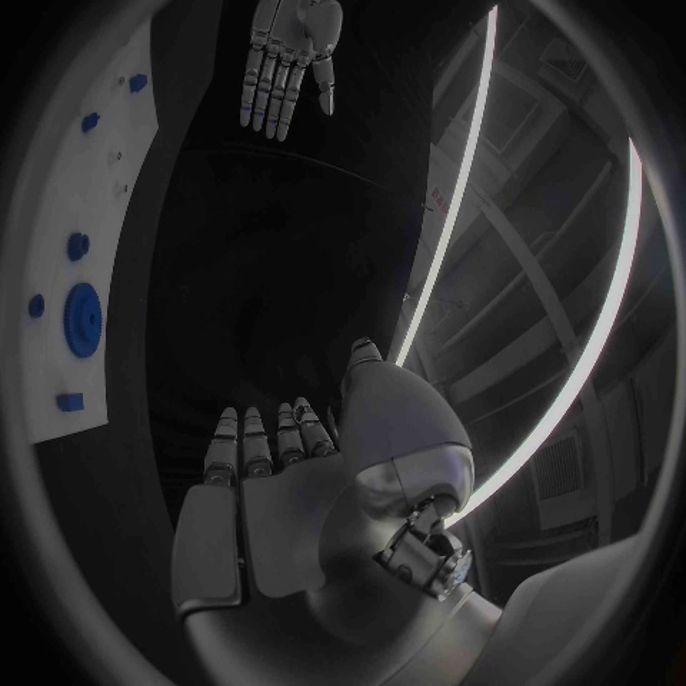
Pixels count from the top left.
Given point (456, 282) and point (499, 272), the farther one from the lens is point (456, 282).
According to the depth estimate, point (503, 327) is 1.56 meters from the camera.
